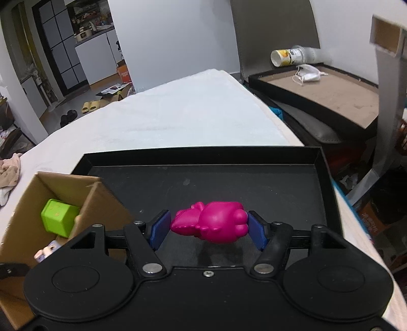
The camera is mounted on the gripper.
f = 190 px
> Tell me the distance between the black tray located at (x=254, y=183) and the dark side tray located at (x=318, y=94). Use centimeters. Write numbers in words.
thirty-nine centimetres
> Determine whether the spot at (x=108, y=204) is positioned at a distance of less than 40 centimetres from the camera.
yes
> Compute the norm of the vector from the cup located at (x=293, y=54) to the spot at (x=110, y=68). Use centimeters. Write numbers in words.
two hundred fifty-one centimetres
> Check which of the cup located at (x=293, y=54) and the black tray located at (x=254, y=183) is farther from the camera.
the cup
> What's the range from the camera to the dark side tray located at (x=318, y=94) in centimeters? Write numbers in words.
forty-five centimetres
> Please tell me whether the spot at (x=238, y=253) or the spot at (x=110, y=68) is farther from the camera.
the spot at (x=110, y=68)
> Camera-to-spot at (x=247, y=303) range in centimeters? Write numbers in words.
four centimetres
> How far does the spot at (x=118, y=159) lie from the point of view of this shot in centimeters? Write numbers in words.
thirty-two centimetres
